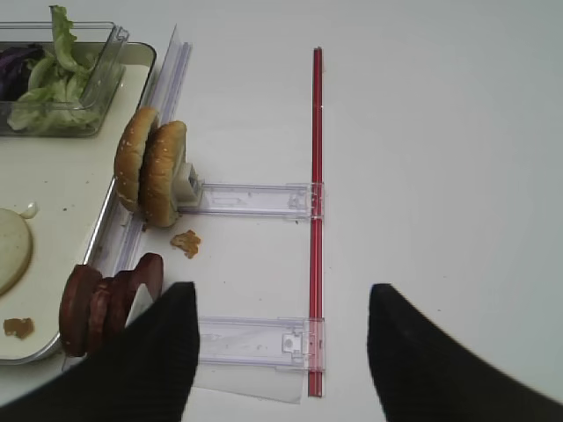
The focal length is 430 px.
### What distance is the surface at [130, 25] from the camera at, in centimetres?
56.4 centimetres, roughly.

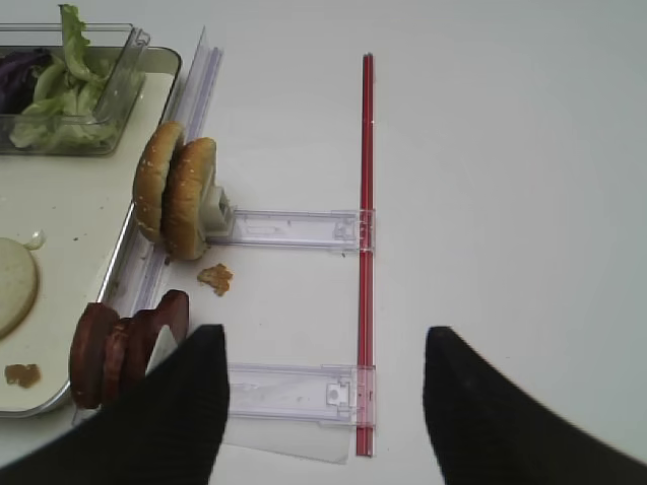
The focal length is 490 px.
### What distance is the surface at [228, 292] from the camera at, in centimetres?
37.3 centimetres, roughly.

